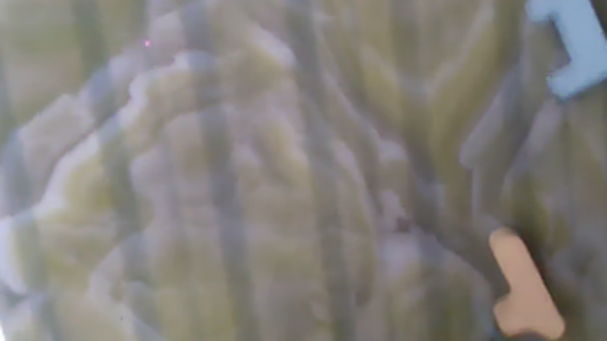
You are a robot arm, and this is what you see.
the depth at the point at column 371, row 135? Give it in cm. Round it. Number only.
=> 32
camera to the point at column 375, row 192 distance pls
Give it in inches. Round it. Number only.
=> 13
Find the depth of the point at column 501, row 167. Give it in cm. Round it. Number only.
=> 32
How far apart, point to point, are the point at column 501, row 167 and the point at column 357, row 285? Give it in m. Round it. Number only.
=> 0.08
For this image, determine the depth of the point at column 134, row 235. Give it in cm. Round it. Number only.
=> 33
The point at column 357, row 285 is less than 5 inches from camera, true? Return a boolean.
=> False
